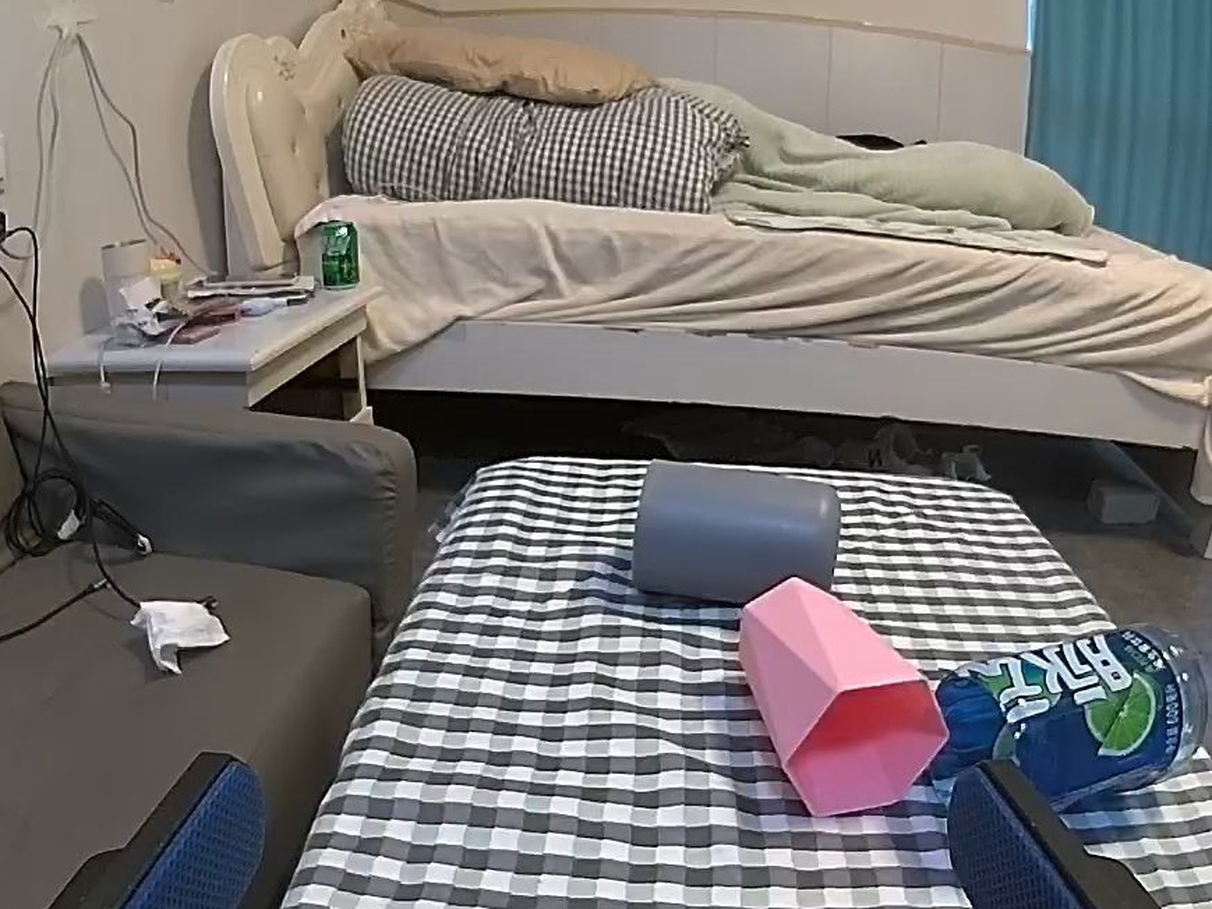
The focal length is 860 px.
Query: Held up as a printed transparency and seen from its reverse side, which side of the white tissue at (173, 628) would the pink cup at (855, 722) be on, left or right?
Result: Left.
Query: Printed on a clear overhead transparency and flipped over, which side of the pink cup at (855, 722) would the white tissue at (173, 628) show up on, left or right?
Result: Right.
